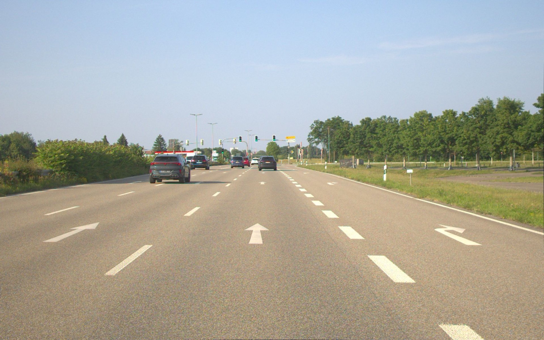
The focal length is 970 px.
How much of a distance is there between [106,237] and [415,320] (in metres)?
9.67

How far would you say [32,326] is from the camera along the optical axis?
28.2ft

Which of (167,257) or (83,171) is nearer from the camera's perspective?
(167,257)

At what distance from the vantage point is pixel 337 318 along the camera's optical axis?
361 inches

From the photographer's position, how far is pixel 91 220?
22.1 m

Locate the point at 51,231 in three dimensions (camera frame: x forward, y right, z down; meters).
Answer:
(18.86, -4.25, 1.26)

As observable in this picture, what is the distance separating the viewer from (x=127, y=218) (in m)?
23.3

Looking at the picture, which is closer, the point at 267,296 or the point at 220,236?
the point at 267,296

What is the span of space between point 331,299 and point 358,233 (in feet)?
28.6

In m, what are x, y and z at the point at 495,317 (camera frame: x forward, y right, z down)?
(9.34, 2.16, 1.44)

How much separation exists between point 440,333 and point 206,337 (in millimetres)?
2019

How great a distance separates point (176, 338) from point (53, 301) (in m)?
2.39

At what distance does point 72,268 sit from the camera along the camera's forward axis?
12960 millimetres

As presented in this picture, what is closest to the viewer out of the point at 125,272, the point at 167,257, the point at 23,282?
the point at 23,282

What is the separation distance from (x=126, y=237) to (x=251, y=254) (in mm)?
3723

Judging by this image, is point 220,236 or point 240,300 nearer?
point 240,300

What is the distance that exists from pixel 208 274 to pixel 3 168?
29.0m

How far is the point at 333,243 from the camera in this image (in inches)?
671

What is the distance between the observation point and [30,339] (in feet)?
26.3

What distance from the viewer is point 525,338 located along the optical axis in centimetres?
827

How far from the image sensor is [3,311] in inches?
372

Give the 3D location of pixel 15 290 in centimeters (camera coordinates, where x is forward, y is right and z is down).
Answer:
(1084, -284, 138)

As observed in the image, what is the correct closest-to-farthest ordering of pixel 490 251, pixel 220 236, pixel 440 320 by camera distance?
1. pixel 440 320
2. pixel 490 251
3. pixel 220 236
